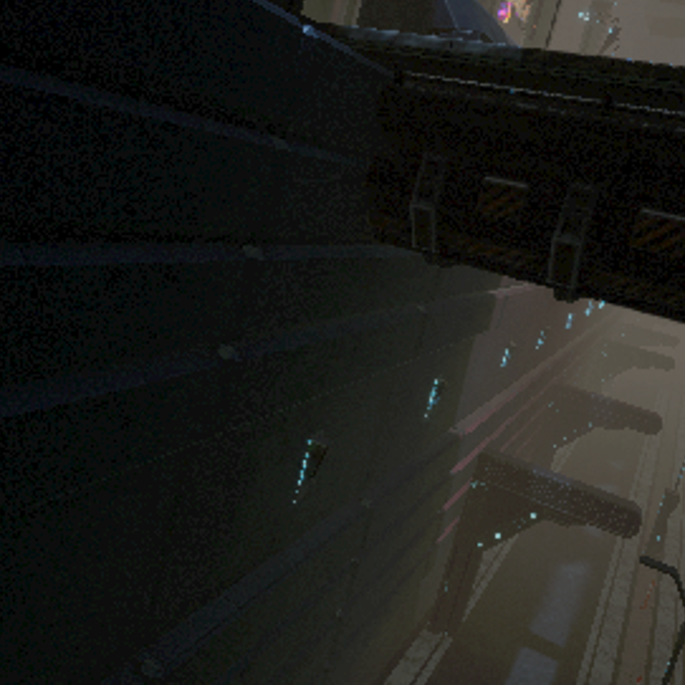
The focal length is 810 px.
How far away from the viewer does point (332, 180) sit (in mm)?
7778

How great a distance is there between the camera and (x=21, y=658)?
229 inches

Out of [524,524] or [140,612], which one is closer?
[140,612]

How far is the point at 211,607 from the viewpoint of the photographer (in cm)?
901

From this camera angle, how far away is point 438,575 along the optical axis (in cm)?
2295

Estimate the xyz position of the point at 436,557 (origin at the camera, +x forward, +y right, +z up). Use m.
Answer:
(20.25, 1.96, -4.92)

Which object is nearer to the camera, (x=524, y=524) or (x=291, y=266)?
(x=291, y=266)

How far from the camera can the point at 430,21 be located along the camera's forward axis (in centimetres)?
1278

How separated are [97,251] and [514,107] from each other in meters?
4.43

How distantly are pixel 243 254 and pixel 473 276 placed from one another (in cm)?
857

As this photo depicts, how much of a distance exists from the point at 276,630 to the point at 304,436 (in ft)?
9.04

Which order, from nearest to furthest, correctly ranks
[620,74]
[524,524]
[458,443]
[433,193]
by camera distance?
[620,74]
[433,193]
[458,443]
[524,524]

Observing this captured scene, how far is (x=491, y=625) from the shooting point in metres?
23.7

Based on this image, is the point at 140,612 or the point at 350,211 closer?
the point at 140,612

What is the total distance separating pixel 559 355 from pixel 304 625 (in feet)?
75.3

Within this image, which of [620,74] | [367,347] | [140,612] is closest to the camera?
[620,74]

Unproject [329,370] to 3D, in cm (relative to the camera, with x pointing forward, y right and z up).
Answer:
(940, -20, -29)

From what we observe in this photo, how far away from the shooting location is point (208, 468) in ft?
25.5

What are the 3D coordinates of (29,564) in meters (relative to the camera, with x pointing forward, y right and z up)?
(5.52, -2.22, -1.57)

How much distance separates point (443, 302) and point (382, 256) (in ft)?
13.7

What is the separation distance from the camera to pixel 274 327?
7602mm

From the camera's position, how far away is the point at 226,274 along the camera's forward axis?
6.41 m

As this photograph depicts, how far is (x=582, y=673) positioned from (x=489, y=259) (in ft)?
56.7
